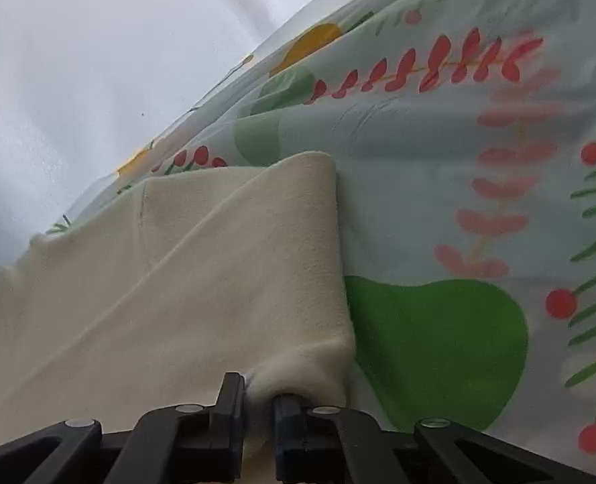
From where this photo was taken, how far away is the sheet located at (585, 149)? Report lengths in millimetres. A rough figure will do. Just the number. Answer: 158
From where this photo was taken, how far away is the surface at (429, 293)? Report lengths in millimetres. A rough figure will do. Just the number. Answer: 170
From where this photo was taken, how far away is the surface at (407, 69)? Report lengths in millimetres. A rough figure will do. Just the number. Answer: 238
